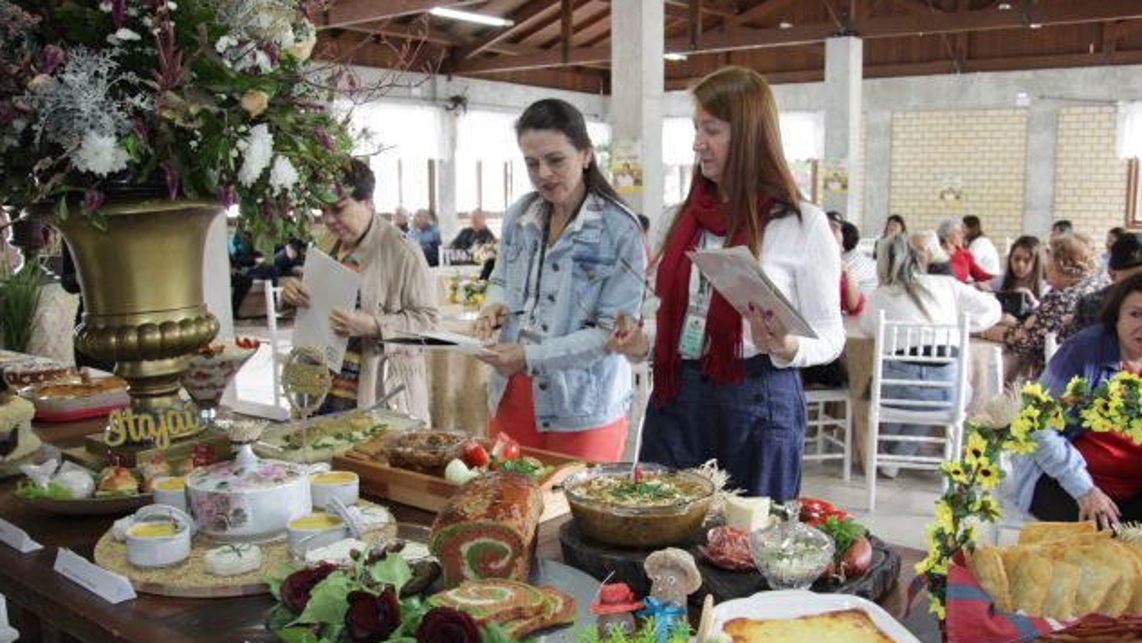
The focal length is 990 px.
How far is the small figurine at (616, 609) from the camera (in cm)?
114.5
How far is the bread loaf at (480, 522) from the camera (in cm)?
131.9
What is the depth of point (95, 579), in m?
1.41
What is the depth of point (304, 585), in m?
1.22
